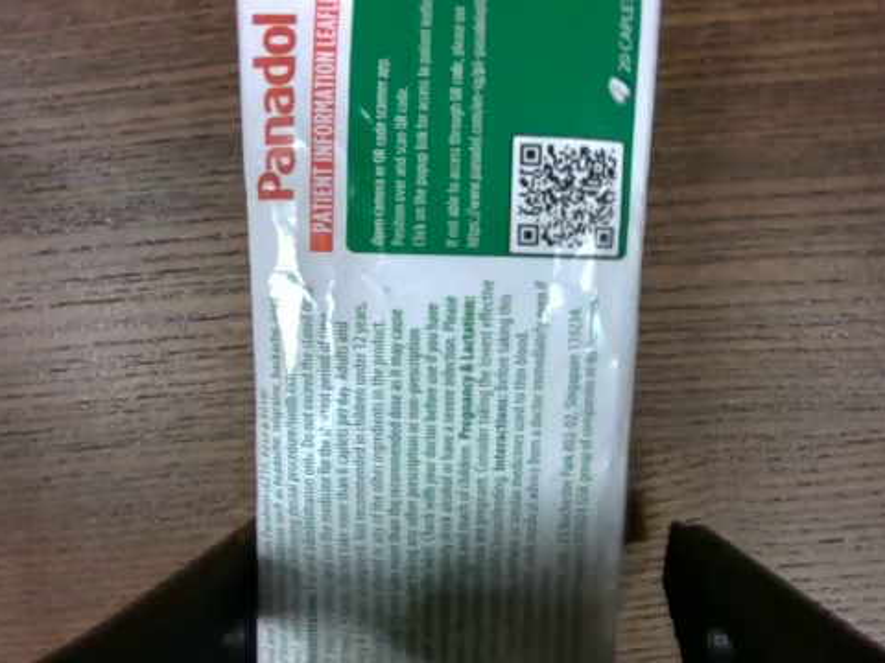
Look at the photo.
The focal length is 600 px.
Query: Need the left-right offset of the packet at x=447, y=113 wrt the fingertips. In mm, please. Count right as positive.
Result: -5
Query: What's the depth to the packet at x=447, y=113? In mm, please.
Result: 70
